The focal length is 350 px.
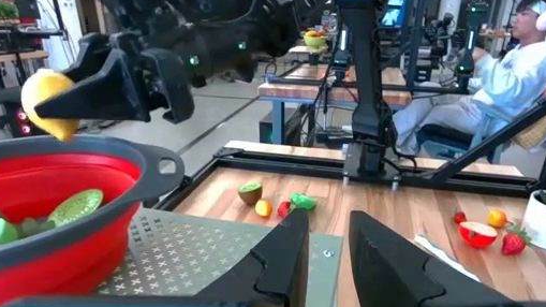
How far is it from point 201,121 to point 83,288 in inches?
161.07

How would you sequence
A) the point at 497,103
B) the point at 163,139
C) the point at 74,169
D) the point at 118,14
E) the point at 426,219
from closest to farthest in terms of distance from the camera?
the point at 118,14 → the point at 74,169 → the point at 426,219 → the point at 497,103 → the point at 163,139

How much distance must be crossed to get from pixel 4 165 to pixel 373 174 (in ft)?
2.099

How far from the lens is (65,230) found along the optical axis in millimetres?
196

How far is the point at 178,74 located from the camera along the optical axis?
0.270 m

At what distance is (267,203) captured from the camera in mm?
639

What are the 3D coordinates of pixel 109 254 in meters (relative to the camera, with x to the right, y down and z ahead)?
(-0.117, 0.073, 0.254)

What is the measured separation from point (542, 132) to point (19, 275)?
258.1 cm

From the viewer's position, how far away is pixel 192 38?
335 mm

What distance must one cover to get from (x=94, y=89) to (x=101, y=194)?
0.303ft

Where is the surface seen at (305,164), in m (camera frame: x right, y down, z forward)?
(0.080, 0.028, 0.850)

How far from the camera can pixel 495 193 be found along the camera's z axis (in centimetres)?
70.3

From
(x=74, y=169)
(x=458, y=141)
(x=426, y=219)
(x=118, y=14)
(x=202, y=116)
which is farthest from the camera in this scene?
(x=202, y=116)

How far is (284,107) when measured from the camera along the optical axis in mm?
2136

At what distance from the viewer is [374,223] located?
9.1cm

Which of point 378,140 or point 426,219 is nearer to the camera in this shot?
point 426,219

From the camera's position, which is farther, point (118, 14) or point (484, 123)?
point (484, 123)

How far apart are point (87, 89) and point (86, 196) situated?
9.3 centimetres

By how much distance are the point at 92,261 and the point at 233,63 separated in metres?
0.231

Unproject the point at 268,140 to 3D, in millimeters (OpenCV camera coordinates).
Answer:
(-26, -92, 2475)

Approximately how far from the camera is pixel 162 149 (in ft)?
1.018

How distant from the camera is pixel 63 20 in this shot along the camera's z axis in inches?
182.56
